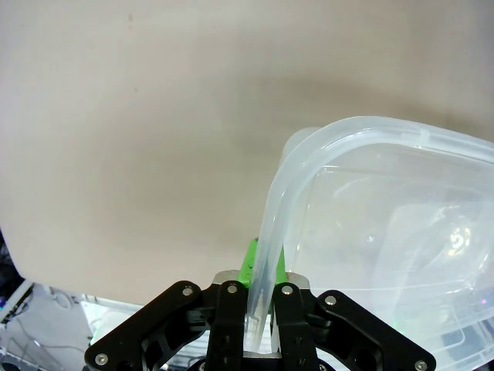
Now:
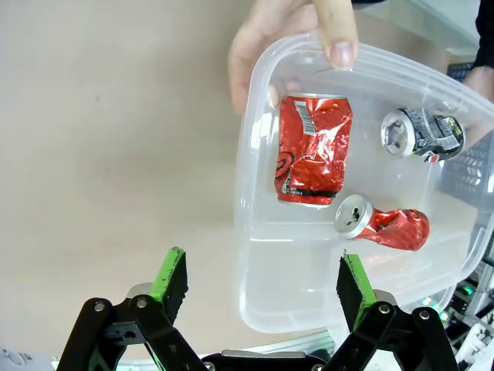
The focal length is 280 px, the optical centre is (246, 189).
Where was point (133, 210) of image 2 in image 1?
[160, 131]
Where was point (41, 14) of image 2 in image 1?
out of view
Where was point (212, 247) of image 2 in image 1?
[248, 183]
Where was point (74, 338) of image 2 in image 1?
on the gripper
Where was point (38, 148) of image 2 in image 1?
[68, 67]
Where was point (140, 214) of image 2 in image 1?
[168, 136]
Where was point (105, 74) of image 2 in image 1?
out of view
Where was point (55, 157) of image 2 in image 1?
[85, 75]
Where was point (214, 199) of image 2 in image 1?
[252, 123]
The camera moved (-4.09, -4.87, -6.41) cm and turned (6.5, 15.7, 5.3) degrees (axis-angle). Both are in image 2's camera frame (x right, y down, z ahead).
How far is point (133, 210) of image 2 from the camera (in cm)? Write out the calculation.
Match in image 1: (160, 131)
Lens distortion: too large to triangulate
Depth by eye ≈ 34.7 cm
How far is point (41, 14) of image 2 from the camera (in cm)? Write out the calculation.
Match in image 1: out of view, so can't triangulate
Depth by eye ≈ 24.2 cm
